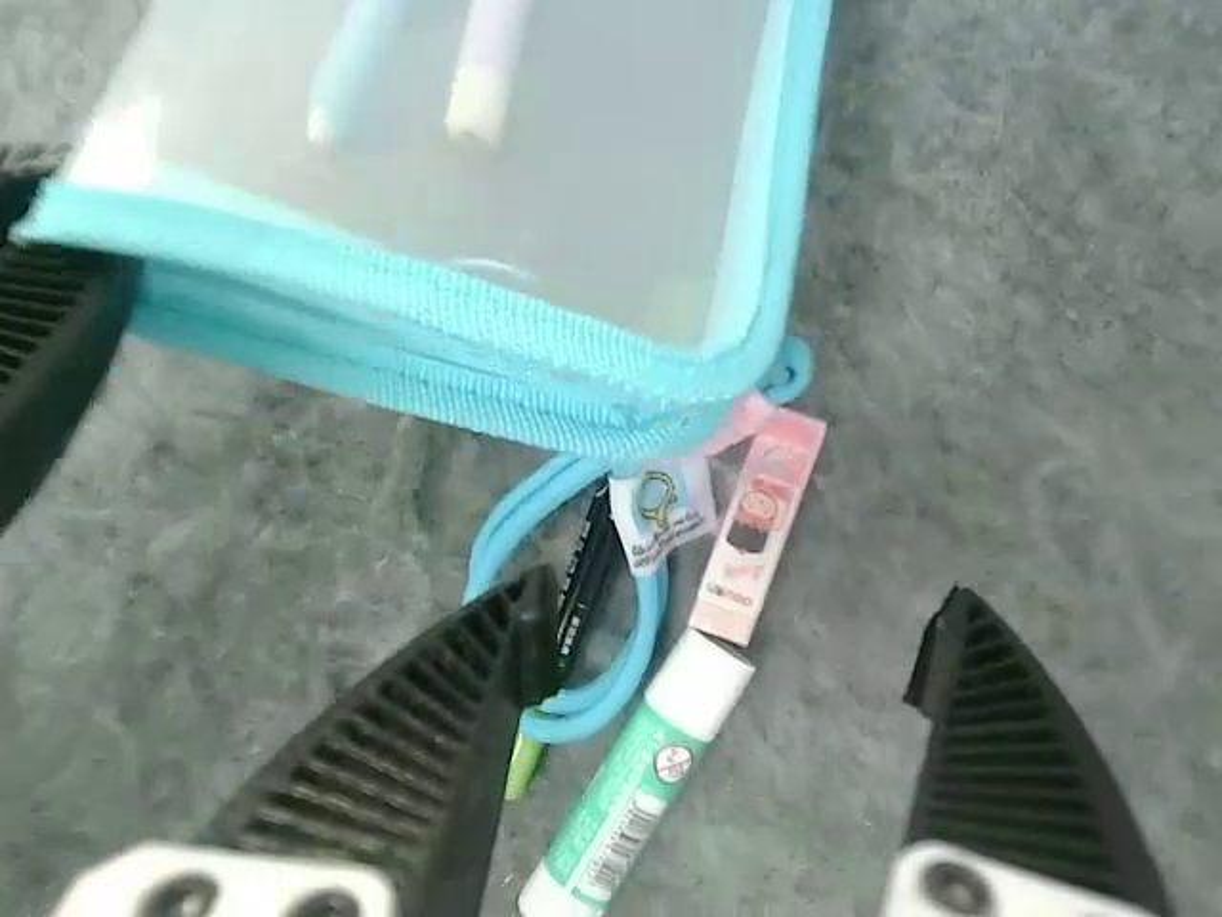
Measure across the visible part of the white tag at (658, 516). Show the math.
True size ≈ 2.7 cm
Endpoints: (617, 530), (714, 499)
Apparent size = √((714 - 617)² + (530 - 499)²) = 102 px
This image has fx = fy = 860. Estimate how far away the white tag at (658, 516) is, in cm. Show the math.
Distance from the camera = focal length · true size / apparent size = 860 · 2.7 / 102 = 22.8 cm
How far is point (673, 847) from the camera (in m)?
0.223
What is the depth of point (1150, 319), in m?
0.229
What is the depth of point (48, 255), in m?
0.149
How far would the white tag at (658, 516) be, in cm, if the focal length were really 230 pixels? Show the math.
Distance from the camera = focal length · true size / apparent size = 230 · 2.7 / 102 = 6.1 cm
